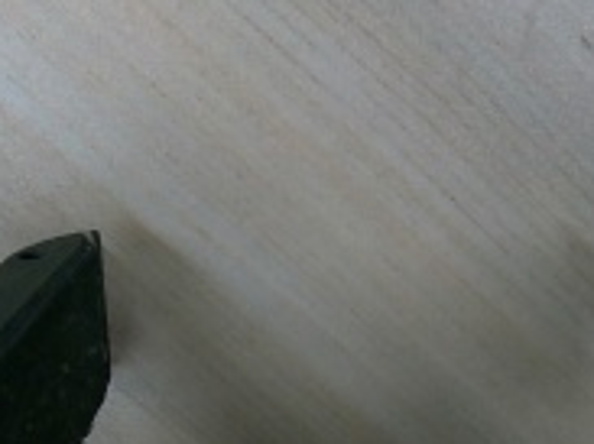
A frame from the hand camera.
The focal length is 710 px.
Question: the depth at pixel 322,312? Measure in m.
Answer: That's 0.111 meters.

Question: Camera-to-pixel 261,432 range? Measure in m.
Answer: Close to 0.114 meters.

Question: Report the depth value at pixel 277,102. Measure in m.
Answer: 0.105 meters.

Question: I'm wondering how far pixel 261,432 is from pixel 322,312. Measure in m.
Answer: Around 0.022 meters, point to point.

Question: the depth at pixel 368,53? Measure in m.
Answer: Around 0.104 meters.

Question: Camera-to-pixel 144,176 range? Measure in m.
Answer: Looks like 0.106 meters.

